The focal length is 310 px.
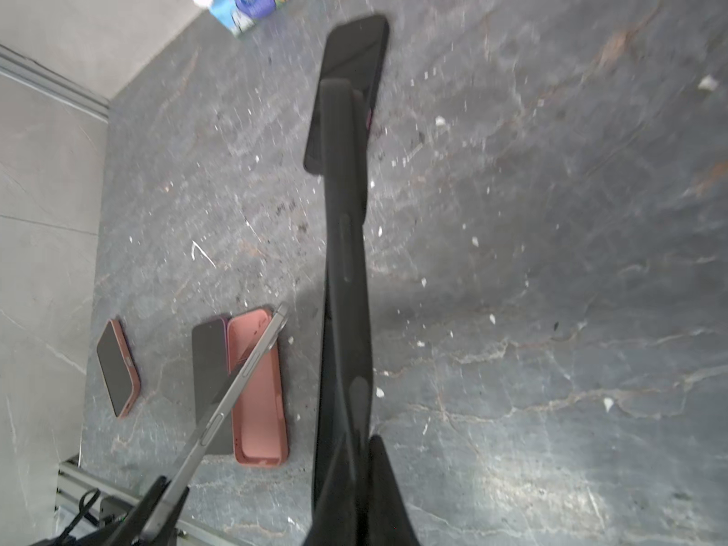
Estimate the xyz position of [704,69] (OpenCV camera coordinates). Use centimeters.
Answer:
(20.2, -11.3, 18.4)

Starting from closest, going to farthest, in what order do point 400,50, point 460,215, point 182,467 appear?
point 182,467 → point 460,215 → point 400,50

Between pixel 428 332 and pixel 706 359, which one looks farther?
pixel 428 332

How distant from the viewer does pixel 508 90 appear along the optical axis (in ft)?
0.786

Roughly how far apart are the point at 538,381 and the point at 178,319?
44.9cm

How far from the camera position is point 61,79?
651 mm

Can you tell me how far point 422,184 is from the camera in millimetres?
267

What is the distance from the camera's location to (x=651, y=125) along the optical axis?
19.3cm

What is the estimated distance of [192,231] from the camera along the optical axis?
44.5cm

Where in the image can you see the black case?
(345, 237)

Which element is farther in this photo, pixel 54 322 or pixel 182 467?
pixel 54 322

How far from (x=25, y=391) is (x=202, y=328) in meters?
0.492

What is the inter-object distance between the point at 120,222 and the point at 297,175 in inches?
17.76

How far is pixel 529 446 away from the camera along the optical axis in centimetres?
20.6

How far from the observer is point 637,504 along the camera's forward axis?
17.7 cm

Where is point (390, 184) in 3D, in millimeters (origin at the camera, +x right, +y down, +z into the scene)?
(24, -77, 284)

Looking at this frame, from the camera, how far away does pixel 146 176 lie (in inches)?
21.34
